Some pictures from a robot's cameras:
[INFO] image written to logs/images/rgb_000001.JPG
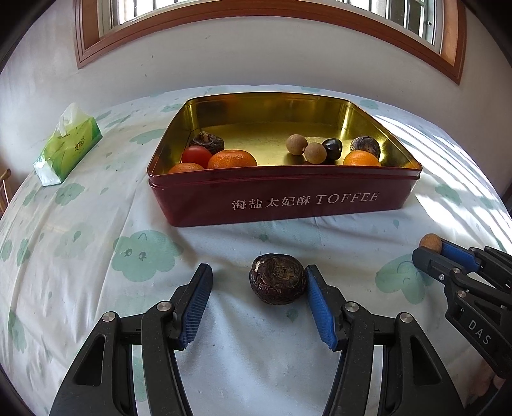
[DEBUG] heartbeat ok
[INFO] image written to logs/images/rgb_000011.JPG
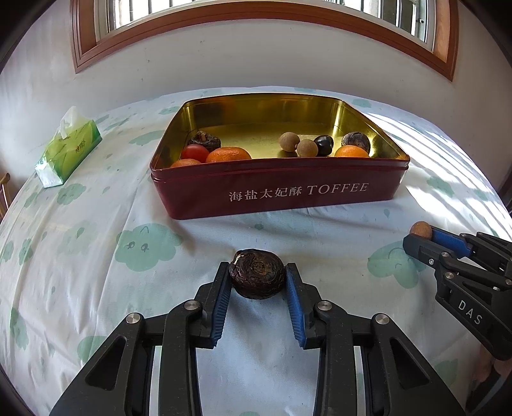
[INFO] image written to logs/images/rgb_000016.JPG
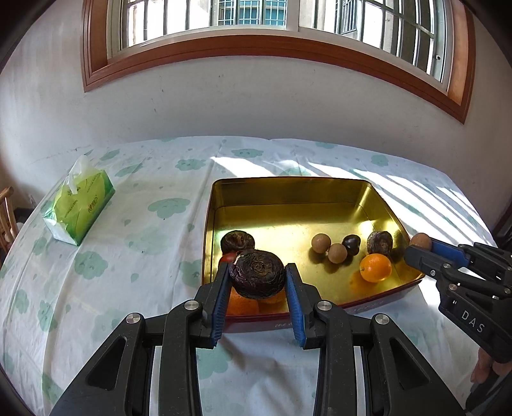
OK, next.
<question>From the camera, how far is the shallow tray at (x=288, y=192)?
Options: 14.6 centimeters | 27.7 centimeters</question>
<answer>27.7 centimeters</answer>
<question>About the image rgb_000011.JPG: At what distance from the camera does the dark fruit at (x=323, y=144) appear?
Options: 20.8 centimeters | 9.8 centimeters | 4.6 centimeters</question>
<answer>20.8 centimeters</answer>
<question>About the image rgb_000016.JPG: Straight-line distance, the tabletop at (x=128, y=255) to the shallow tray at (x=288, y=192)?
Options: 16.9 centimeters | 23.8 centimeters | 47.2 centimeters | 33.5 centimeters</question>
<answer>23.8 centimeters</answer>
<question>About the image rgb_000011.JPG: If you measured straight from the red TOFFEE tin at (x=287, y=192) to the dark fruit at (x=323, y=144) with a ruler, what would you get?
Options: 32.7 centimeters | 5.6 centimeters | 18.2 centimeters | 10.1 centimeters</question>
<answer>10.1 centimeters</answer>
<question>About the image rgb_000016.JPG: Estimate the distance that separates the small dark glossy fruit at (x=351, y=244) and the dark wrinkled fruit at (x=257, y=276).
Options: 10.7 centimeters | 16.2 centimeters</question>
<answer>16.2 centimeters</answer>
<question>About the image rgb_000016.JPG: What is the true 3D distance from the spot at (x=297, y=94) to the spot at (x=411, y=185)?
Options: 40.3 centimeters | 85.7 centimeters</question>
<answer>40.3 centimeters</answer>
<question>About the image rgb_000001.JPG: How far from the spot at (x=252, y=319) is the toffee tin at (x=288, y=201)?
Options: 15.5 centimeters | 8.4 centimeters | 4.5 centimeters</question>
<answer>8.4 centimeters</answer>
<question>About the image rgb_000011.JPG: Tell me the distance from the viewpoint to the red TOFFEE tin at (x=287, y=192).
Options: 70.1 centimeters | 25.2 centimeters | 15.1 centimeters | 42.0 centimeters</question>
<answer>15.1 centimeters</answer>
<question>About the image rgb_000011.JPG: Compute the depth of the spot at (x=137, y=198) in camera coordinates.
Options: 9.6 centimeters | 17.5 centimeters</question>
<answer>17.5 centimeters</answer>
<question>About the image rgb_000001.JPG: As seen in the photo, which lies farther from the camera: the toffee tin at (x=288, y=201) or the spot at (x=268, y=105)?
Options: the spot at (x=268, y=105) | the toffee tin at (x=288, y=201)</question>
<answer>the spot at (x=268, y=105)</answer>
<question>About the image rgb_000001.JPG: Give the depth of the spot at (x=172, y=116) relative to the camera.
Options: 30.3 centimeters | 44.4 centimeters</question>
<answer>30.3 centimeters</answer>
